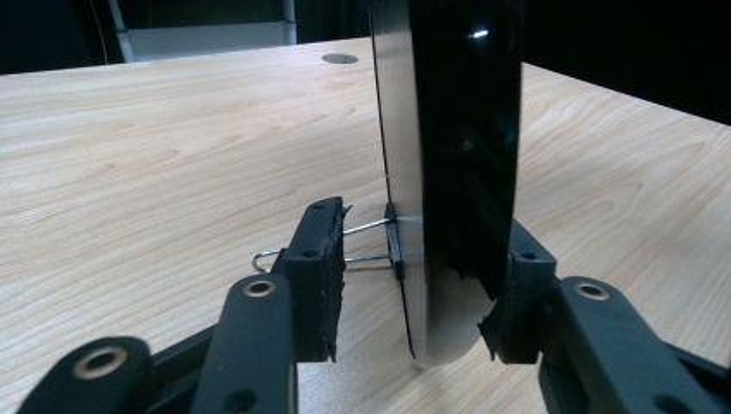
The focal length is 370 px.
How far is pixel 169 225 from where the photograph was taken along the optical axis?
0.213 meters

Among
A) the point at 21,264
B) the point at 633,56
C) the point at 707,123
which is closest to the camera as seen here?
the point at 21,264

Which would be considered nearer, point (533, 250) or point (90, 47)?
point (533, 250)

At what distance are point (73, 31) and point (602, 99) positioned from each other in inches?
59.24

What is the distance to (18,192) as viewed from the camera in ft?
0.737

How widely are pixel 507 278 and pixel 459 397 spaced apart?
0.312ft

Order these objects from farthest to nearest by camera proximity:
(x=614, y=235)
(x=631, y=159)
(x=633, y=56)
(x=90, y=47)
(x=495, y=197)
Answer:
1. (x=90, y=47)
2. (x=633, y=56)
3. (x=631, y=159)
4. (x=614, y=235)
5. (x=495, y=197)

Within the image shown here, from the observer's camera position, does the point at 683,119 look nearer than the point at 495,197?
No

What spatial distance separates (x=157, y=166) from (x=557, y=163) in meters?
0.311

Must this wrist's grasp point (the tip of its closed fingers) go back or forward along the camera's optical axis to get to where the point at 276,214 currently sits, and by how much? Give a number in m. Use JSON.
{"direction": "forward", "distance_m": 0.116}

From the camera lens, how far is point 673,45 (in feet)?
1.966

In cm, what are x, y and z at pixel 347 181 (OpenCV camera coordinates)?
(-1.2, -1.7, 26.3)

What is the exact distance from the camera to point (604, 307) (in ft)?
0.213

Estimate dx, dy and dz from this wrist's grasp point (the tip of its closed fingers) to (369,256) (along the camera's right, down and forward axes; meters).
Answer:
(-0.008, 0.020, 0.092)

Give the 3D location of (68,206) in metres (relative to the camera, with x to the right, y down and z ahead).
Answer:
(-0.175, 0.000, 0.219)

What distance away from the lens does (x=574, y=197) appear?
269 mm

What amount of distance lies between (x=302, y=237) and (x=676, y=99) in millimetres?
767

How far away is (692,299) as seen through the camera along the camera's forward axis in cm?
19.9

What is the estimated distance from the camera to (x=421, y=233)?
0.071 meters

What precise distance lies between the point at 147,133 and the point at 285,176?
12.8 centimetres

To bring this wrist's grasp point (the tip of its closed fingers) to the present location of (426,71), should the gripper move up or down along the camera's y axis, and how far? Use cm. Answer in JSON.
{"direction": "up", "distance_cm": 2.7}

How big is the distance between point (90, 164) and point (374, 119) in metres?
0.227

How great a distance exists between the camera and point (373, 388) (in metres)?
0.147

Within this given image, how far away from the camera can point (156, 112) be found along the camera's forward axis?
0.328m

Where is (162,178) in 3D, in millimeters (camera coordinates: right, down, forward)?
(-135, -19, 249)

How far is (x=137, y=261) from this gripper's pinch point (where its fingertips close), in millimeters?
150
